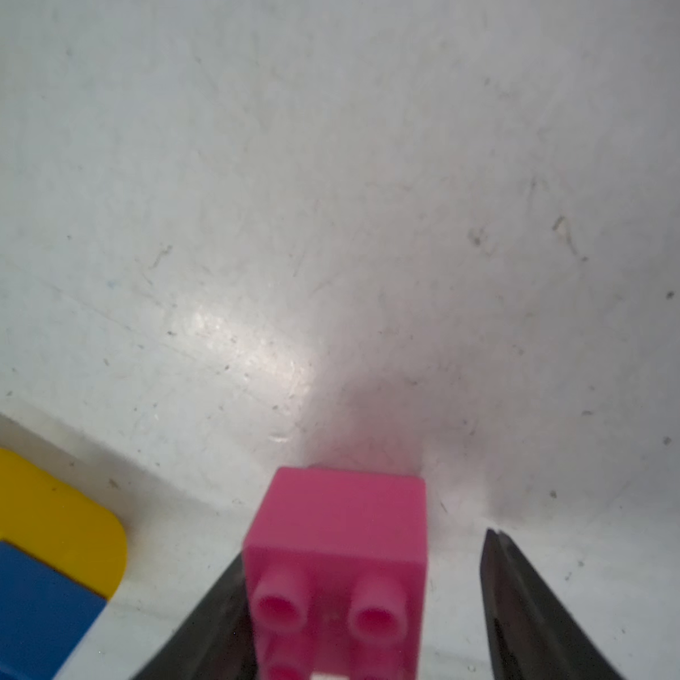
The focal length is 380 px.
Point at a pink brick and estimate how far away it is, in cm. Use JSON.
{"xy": [336, 551], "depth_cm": 6.6}
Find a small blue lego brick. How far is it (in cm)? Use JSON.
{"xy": [7, 619], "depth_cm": 9.0}
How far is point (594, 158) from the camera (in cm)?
7.2
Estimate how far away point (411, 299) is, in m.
0.085
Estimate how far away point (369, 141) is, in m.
0.074
